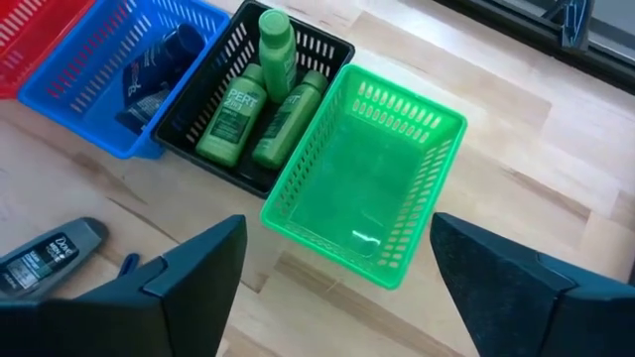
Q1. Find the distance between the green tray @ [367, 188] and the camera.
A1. roughly 30.5 cm

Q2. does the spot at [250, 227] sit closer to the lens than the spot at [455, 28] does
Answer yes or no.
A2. yes

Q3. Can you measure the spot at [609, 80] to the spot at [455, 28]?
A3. roughly 16.9 cm

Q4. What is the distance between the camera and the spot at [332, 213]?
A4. roughly 29.8 cm

